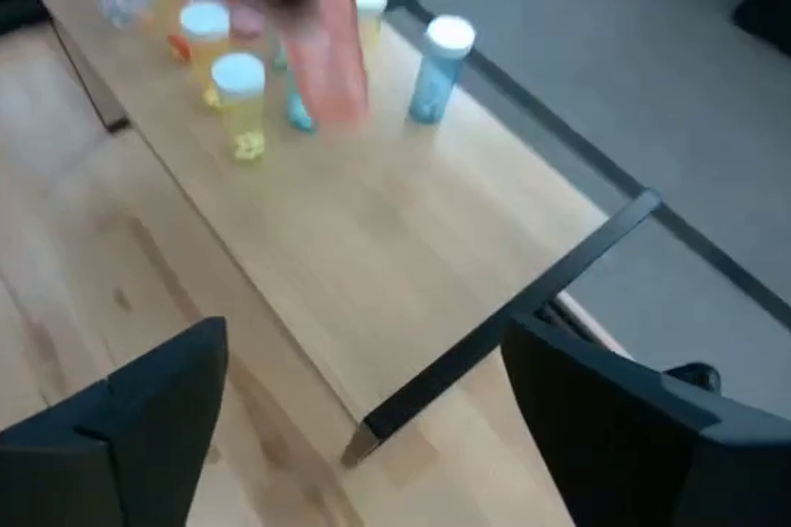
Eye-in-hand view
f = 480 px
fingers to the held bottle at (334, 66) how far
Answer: Close to 0.142 m.
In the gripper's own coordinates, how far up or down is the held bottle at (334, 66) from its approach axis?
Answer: You'd move 0.061 m up.
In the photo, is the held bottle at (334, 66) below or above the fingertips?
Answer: The held bottle at (334, 66) appears above the fingertips in the photo.
